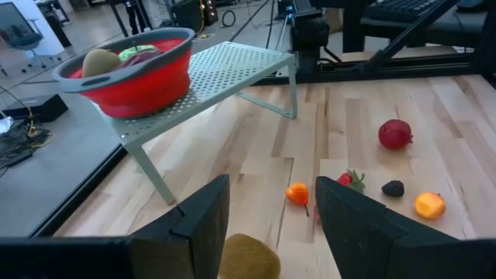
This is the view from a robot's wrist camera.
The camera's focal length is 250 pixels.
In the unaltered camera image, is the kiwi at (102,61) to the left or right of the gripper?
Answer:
Left.
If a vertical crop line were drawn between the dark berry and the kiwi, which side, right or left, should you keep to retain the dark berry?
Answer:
Right.
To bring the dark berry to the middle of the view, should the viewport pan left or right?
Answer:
Right.
